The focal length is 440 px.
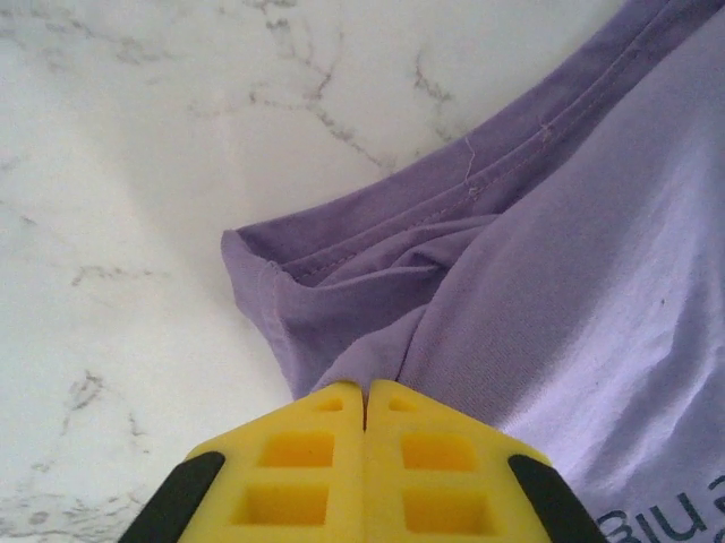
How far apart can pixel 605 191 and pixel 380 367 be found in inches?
3.20

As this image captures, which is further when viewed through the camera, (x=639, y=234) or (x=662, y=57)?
(x=662, y=57)

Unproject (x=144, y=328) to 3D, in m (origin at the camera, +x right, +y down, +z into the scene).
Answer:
(-0.070, 0.019, 0.143)

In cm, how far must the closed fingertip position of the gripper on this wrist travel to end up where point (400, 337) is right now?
1.7

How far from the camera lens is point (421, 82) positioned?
0.489ft

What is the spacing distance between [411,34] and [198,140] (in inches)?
3.10

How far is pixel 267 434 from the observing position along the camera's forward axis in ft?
0.23

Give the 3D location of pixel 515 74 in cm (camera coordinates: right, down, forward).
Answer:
(5.4, -6.8, 15.3)

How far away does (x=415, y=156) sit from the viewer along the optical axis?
15.1 centimetres

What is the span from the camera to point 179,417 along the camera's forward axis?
0.15m

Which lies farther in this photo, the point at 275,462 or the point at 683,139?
the point at 683,139

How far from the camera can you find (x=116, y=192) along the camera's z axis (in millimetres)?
139

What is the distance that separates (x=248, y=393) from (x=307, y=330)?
0.03m

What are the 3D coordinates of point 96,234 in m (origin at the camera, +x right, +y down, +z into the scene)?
(-0.083, -0.011, 0.139)

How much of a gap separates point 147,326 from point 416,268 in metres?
0.09

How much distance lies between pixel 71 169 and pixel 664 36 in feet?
0.68

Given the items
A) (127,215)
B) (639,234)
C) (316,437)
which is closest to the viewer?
(316,437)

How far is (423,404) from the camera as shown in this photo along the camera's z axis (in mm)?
80

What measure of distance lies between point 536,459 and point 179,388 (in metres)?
0.12

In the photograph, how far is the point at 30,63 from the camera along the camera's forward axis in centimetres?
13.3

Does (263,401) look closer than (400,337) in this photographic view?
No

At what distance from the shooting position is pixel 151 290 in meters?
0.14

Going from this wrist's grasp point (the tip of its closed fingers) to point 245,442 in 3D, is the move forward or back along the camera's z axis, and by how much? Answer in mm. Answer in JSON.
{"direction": "back", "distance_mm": 27}

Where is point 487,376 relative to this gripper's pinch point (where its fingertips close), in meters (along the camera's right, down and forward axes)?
(0.027, -0.006, 0.001)

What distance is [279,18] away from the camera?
0.464 ft

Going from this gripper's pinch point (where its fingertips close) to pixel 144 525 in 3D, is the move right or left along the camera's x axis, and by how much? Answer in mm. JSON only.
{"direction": "left", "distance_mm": 26}

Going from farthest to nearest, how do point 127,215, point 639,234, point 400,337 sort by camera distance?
point 127,215 → point 639,234 → point 400,337
